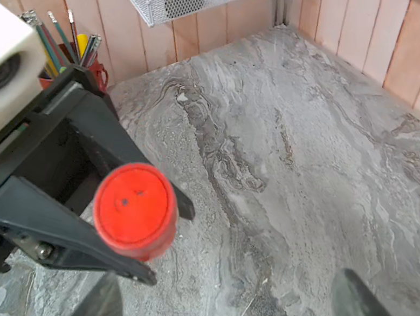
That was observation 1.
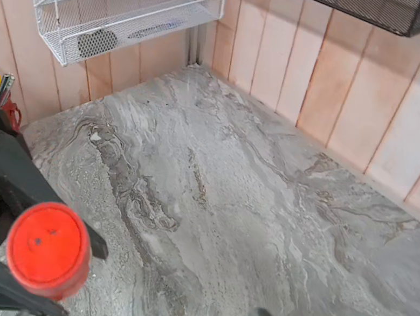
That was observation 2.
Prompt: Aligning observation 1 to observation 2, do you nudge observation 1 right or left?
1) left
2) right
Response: 1

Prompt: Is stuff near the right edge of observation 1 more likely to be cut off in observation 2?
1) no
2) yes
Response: 1

